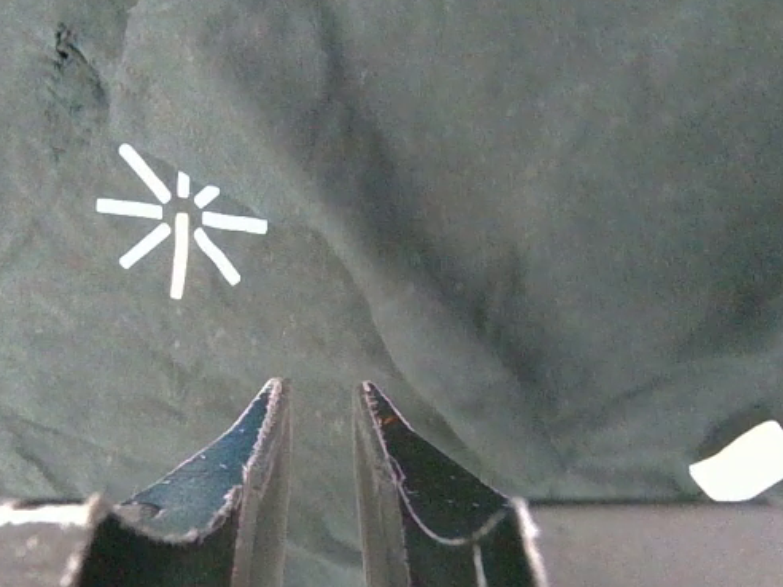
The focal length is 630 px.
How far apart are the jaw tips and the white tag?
15.8 cm.

